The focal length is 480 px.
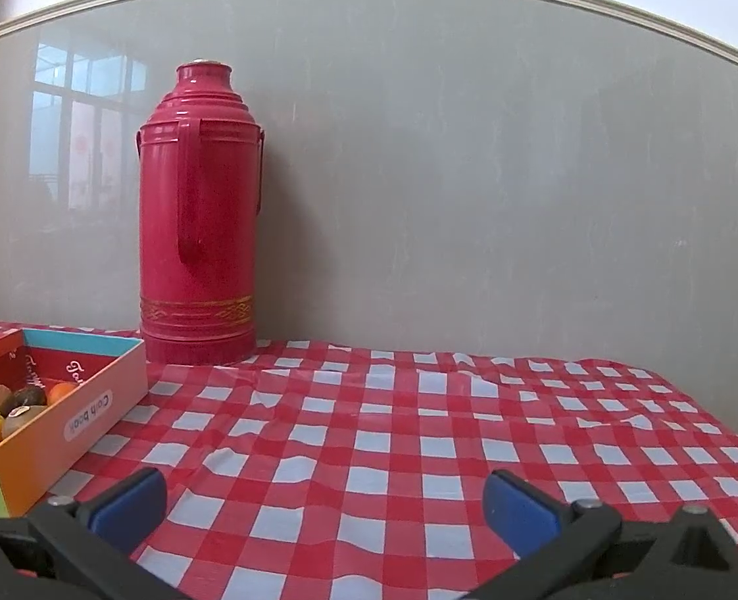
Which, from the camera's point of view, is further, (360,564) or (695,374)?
(695,374)

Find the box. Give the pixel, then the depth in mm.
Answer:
(11, 438), 238 mm

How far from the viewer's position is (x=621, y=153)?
630mm

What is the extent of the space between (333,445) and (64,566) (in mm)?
347

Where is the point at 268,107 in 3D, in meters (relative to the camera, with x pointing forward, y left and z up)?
(0.637, 0.133, 0.271)

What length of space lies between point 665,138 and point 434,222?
0.396 metres

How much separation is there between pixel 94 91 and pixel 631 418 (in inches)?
34.00

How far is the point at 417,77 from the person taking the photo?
0.625 metres

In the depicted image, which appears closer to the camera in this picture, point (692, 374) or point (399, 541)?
point (399, 541)

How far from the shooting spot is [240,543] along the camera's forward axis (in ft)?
0.862

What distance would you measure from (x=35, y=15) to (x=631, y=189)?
1015 millimetres

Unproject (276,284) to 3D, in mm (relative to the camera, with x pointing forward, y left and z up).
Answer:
(681, 129, 23)

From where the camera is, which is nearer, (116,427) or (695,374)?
(116,427)

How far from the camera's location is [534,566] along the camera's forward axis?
65 millimetres

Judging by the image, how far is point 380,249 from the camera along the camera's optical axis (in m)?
0.669

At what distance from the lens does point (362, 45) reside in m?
0.617

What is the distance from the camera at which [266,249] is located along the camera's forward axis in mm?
674

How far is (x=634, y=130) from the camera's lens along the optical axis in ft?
2.040
